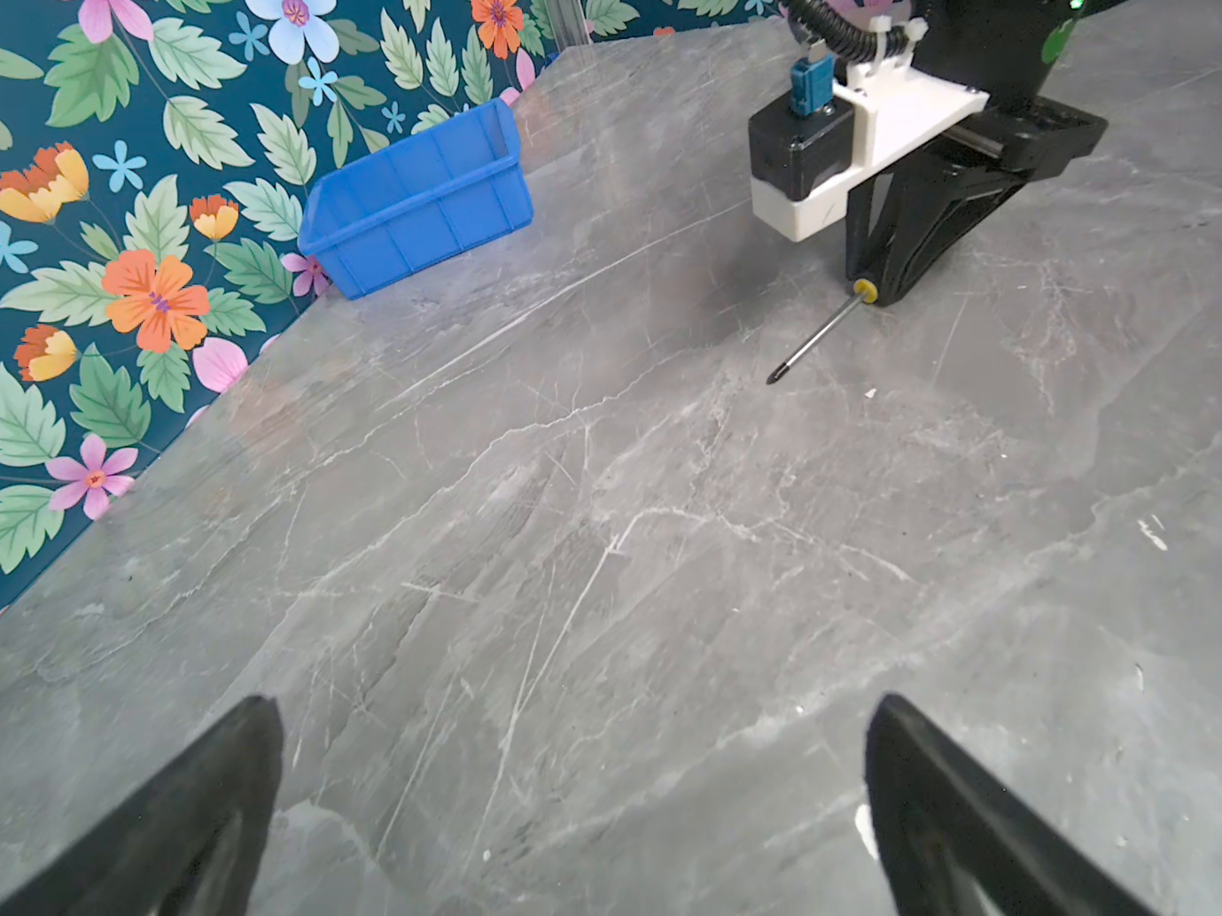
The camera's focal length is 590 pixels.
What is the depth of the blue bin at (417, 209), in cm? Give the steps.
Real size ≈ 19.4 cm
Edge pixels: (305, 253), (520, 158)
Size in pixels = √((520 − 305)² + (253 − 158)²) = 235 px
Distance = focal length × real size ÷ size in pixels = 590 × 19.4 ÷ 235 = 48.7 cm
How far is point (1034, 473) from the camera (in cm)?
25.4
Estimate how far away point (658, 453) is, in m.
0.325
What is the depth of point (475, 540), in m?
0.326
